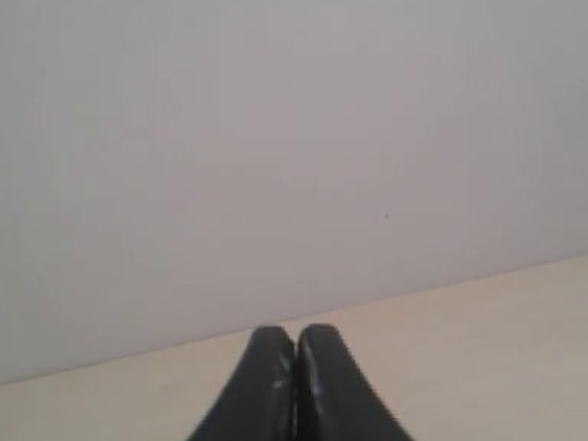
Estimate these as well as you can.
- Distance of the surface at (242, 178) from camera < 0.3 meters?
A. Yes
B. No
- B.
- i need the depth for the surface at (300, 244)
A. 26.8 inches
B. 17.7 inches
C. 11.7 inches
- A.
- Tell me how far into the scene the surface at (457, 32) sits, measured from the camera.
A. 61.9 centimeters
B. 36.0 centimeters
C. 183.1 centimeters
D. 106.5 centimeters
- A.
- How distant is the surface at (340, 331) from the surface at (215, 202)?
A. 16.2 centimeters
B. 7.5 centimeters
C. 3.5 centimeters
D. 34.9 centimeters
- A.
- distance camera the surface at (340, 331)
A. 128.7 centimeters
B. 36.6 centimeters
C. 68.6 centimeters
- C.
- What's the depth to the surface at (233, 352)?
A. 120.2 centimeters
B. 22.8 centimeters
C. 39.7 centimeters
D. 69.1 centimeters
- D.
